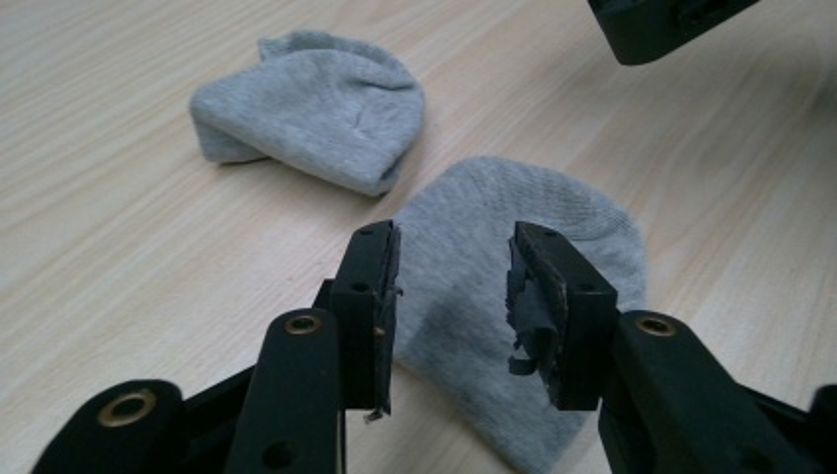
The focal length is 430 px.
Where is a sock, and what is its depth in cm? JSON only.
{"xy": [320, 109], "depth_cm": 17.2}
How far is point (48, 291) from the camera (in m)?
0.148
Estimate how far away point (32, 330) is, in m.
0.141
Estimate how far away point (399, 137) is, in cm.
16.3
